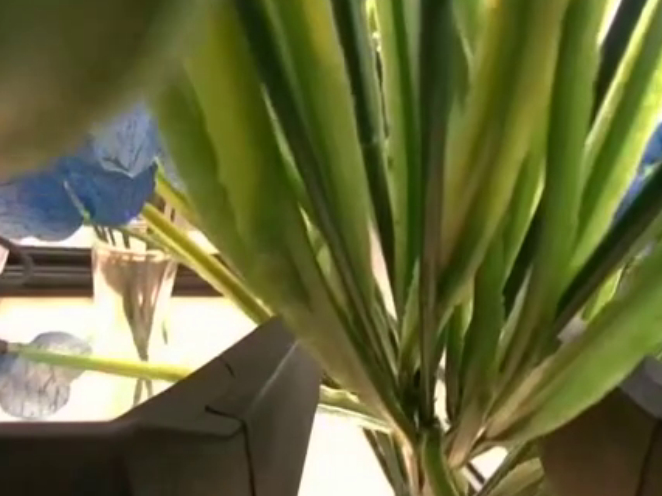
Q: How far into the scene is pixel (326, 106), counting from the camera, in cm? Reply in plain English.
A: The depth of pixel (326, 106) is 6.6 centimetres.
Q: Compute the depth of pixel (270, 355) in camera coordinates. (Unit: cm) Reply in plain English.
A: In this image, the depth of pixel (270, 355) is roughly 7.7 centimetres.
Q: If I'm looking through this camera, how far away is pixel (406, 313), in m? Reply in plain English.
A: Pixel (406, 313) sits 0.079 metres from the camera.
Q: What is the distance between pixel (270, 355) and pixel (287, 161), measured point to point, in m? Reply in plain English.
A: The real-world distance between pixel (270, 355) and pixel (287, 161) is approximately 0.029 metres.
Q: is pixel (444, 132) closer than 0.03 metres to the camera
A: No
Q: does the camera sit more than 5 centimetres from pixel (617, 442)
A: Yes
